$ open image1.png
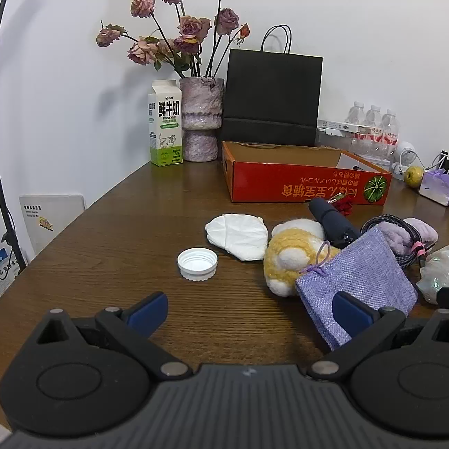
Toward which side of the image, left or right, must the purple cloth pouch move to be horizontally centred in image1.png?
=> left
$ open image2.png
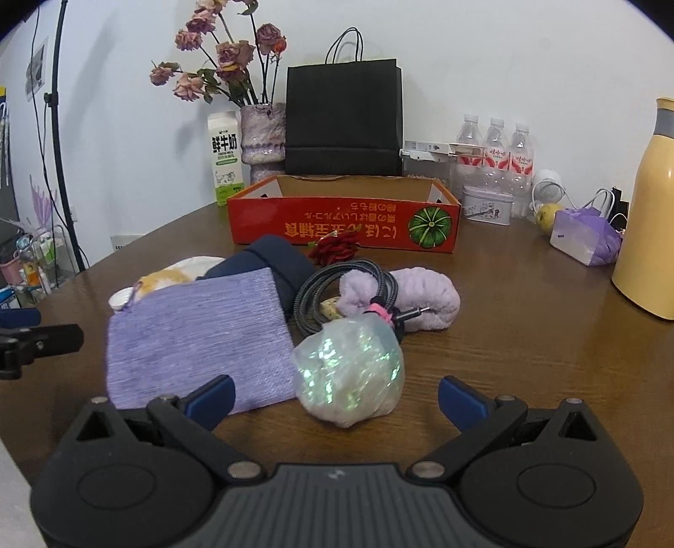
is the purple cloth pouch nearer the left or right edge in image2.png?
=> left
